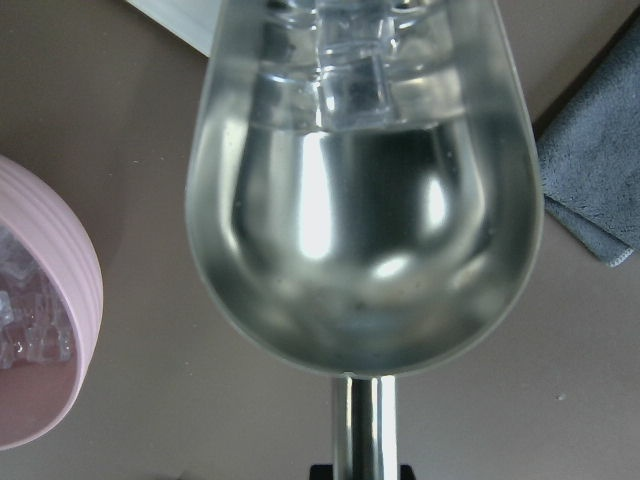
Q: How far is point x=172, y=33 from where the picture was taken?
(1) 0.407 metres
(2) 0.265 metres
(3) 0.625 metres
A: (2)
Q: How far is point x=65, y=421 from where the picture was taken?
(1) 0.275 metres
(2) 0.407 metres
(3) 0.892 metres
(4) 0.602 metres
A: (2)
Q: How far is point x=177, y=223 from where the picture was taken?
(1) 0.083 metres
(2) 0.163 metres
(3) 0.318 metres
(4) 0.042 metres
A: (3)
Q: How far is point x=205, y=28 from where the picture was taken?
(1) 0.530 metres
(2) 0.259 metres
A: (2)
